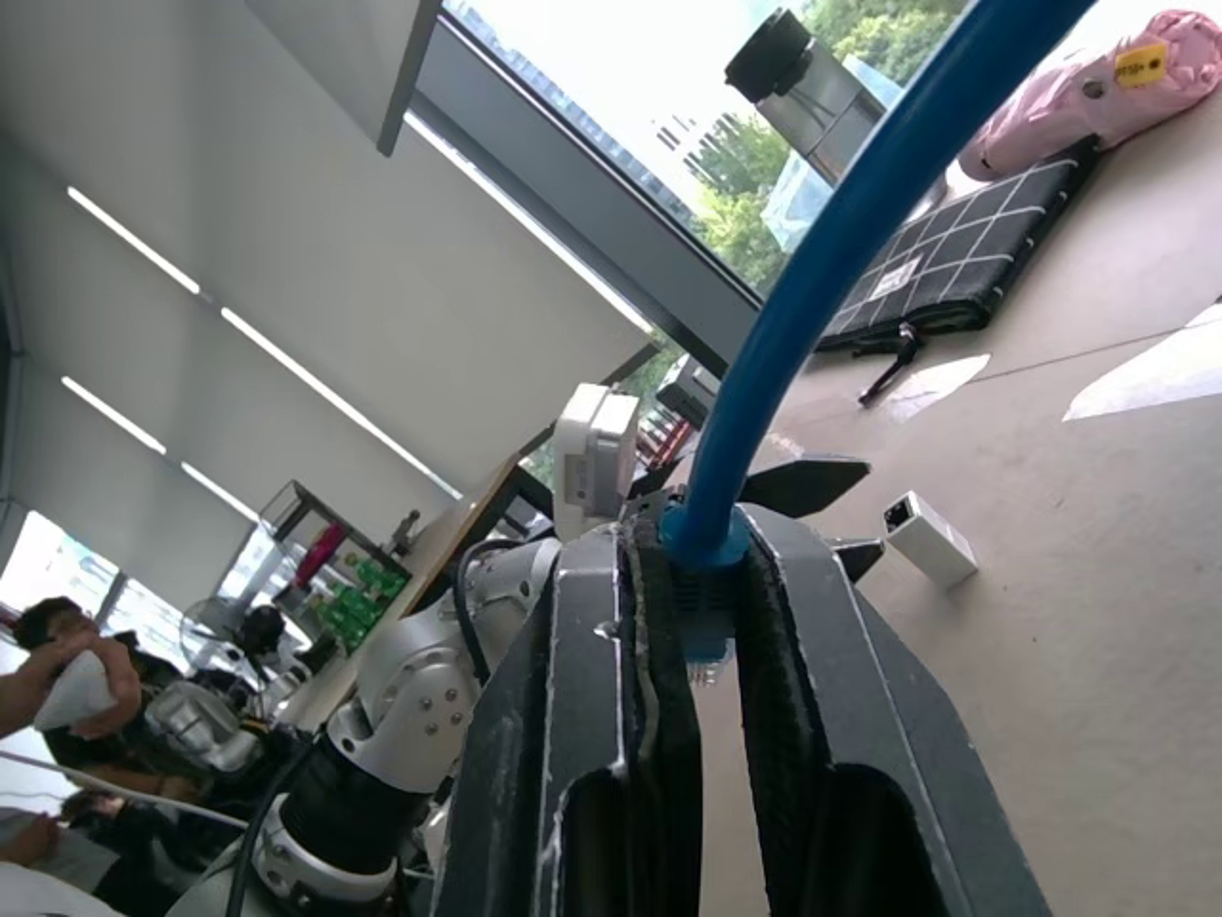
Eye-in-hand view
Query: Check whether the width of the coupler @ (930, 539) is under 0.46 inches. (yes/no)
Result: No
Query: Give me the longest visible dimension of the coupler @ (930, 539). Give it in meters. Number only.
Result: 0.043
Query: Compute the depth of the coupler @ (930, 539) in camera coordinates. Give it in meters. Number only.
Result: 0.306
